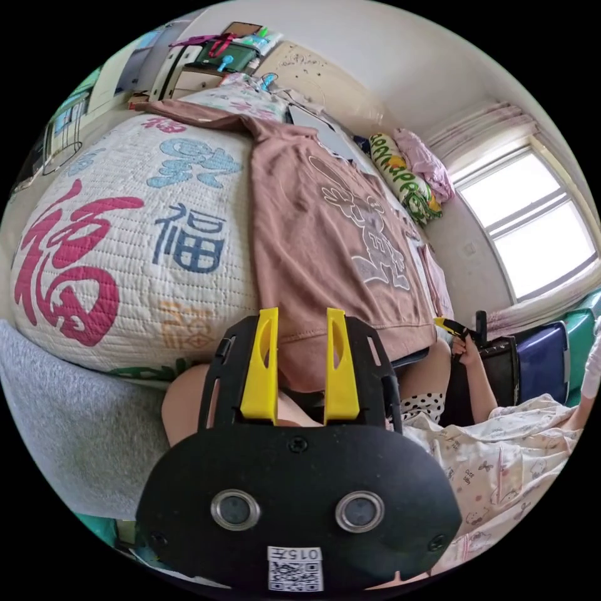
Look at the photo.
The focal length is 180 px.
**Depth to point column 341, row 295, please.
A. 622 mm
B. 341 mm
C. 1134 mm**
B. 341 mm

**If I'm looking through this camera, how far away is point column 397, row 182?
A. 903 mm
B. 549 mm
C. 1486 mm**
C. 1486 mm

**Which of point column 391, row 308 and point column 357, row 300 is the camera farther from?
A. point column 357, row 300
B. point column 391, row 308**
B. point column 391, row 308

**Point column 193, row 333: more than 100 mm from the lens or not?
A. Yes
B. No**
A. Yes

**If I'm looking through this camera, how far away is point column 393, row 248?
A. 404 mm
B. 635 mm
C. 257 mm**
B. 635 mm

